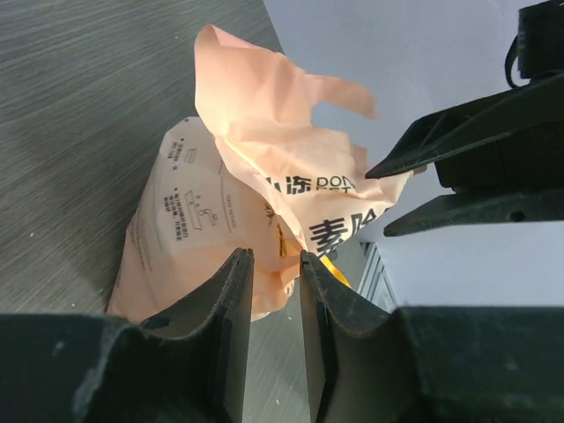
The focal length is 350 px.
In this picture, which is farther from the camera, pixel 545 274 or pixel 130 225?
pixel 545 274

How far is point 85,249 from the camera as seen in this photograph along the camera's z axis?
261 millimetres

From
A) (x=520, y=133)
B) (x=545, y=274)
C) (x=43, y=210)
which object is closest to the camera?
(x=520, y=133)

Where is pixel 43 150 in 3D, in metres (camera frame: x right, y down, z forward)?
(-0.170, -0.045, 0.243)

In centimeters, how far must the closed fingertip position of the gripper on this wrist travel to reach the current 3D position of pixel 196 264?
8.2

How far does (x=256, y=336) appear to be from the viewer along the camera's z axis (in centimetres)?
41.4

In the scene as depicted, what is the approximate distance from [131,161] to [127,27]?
0.399 ft

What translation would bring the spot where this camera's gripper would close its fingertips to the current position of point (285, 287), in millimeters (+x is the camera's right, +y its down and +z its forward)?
(5, 23, 43)

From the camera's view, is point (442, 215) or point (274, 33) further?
point (274, 33)

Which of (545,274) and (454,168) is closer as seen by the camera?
(454,168)

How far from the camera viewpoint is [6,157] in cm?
22.5

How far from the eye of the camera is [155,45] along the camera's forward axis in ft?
1.082

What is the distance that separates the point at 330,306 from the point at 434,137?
0.621 feet

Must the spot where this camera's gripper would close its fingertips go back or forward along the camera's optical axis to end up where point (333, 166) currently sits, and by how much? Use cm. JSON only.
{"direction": "forward", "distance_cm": 6.2}

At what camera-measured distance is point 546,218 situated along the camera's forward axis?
0.212 m

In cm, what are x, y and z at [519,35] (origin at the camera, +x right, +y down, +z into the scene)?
(18.0, -13.5, 26.0)

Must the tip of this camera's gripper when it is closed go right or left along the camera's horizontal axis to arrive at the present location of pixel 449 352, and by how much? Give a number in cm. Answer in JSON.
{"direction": "right", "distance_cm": 1.9}

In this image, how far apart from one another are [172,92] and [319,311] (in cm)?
31.9

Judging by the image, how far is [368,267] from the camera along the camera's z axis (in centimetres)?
72.8

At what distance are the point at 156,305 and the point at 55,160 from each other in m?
0.128

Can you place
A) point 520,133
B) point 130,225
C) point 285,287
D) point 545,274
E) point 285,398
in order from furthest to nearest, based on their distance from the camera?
point 545,274
point 285,398
point 130,225
point 520,133
point 285,287

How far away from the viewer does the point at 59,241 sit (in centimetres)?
24.7

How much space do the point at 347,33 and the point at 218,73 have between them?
405 millimetres

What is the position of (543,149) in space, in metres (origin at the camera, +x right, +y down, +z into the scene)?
(0.160, -0.039, 0.211)

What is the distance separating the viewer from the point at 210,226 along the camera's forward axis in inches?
8.23

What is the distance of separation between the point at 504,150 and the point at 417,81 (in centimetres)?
33.7

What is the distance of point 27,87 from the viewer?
0.238 m
